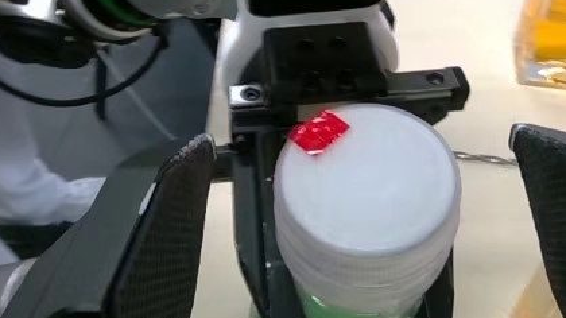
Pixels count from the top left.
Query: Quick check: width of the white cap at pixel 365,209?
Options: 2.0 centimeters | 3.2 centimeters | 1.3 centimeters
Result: 3.2 centimeters
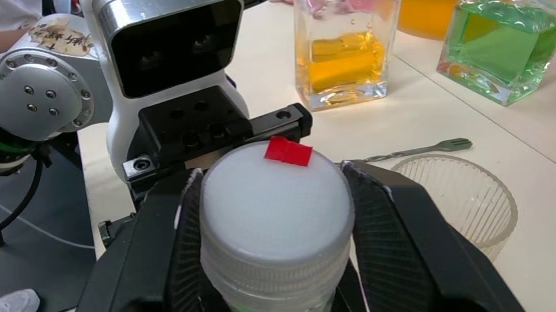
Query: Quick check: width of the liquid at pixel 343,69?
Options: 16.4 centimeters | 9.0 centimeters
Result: 9.0 centimeters
